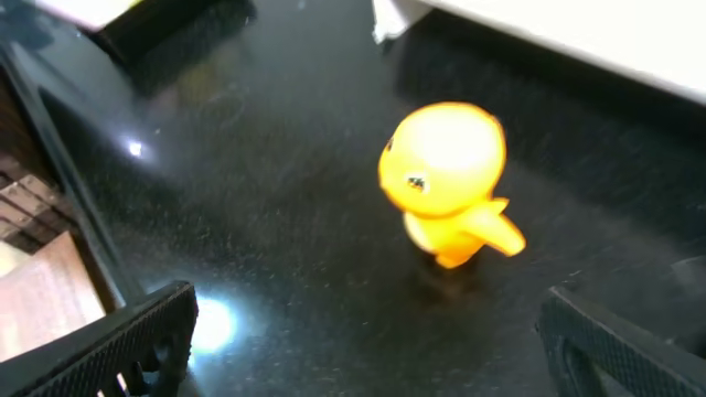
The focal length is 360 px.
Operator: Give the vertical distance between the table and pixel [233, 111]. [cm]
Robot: It's 0.0 centimetres up.
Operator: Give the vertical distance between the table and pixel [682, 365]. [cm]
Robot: Its height is 20.3 centimetres.
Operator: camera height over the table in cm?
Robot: The camera is at 27.8 centimetres.
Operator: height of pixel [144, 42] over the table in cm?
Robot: Its height is 1.6 centimetres.
